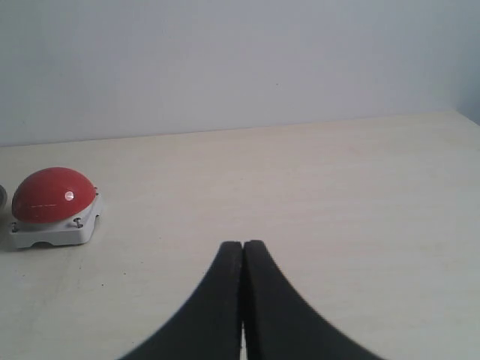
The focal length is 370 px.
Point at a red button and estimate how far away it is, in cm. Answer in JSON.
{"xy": [54, 196], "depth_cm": 41.8}
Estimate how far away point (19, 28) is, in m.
0.580
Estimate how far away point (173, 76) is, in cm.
63.1
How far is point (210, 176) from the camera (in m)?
0.548
